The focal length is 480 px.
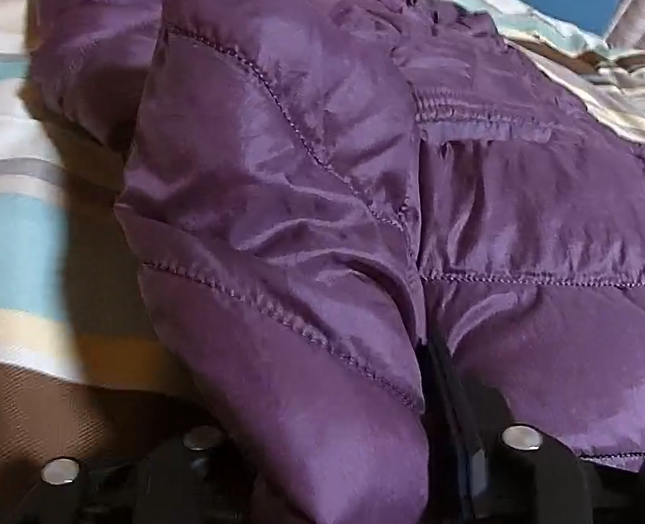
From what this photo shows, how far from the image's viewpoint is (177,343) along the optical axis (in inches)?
3.71

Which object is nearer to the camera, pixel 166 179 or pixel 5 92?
pixel 166 179

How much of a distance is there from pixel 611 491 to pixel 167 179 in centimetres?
11.1

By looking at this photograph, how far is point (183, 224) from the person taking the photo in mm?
101

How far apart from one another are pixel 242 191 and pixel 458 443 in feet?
0.221

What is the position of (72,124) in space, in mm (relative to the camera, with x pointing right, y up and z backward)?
(-102, 53, -170)

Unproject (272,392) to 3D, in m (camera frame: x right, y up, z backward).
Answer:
(-0.009, -0.023, -0.084)

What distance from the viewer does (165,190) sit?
104 millimetres

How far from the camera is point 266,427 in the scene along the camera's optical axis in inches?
3.21

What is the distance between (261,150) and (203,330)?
42 mm

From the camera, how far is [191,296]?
0.095 m

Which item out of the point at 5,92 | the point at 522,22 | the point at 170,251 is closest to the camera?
the point at 170,251

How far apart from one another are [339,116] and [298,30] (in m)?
0.028

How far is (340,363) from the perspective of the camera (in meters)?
0.094

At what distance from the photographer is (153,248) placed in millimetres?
101

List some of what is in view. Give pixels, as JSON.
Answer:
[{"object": "jacket", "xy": [405, 194]}]

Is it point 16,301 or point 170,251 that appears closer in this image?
point 170,251

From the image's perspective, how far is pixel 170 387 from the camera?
5.02 inches
